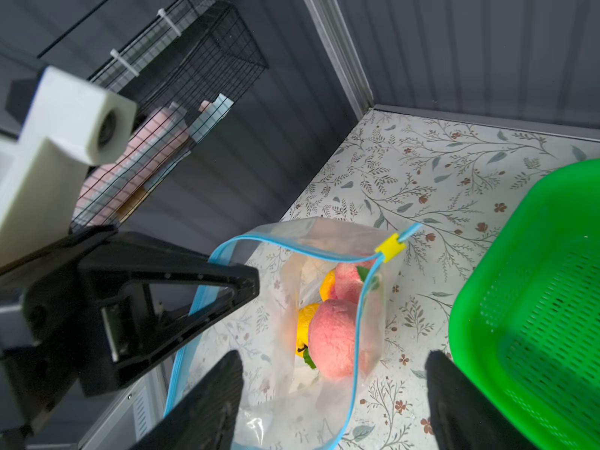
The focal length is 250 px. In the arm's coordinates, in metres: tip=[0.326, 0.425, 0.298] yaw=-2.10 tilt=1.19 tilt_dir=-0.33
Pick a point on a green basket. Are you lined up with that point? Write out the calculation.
Green basket: at (579, 317)
Going straight down, the gripper lands at: (446, 417)
Offset right in the picture ≈ 0.161 m
Offset up in the picture ≈ 0.079 m
Picture right, in the arm's axes = (cos(yaw), sin(yaw)) = (cos(-2.10), sin(-2.10)) = (-0.505, -0.863)
Picture up, in the arm's axes = (-sin(yaw), cos(yaw)) = (0.863, -0.505)
Move = offset right × picture right + offset up × picture up = 0.161 × (-0.505, -0.863) + 0.079 × (0.863, -0.505) = (-0.013, -0.179) m
New position = tip + move = (0.326, 0.425) + (-0.013, -0.179) = (0.313, 0.246) m
Distance to move = √((-0.013)² + (-0.179)²) = 0.179 m
Lined up (within 0.02 m)? 0.179 ≥ 0.02, so no
